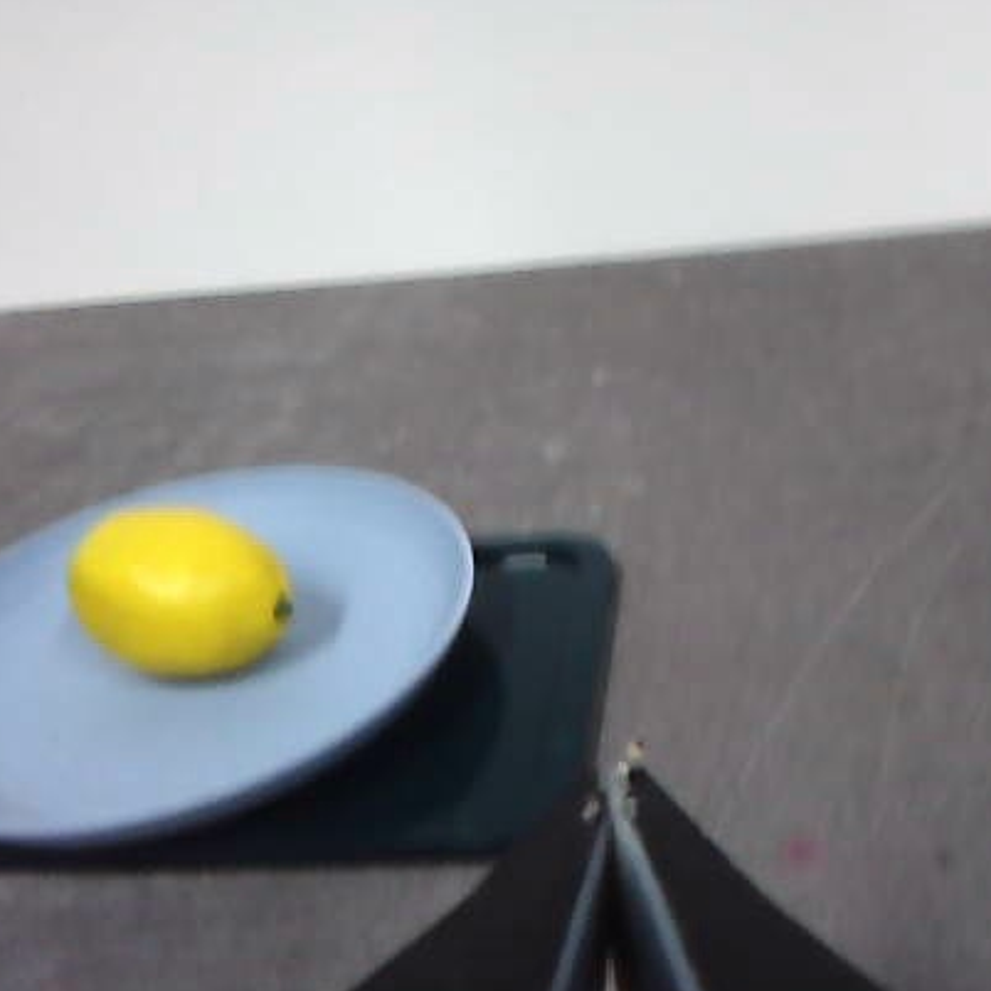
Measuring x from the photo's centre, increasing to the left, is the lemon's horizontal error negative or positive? Positive.
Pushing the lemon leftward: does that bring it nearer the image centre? No.
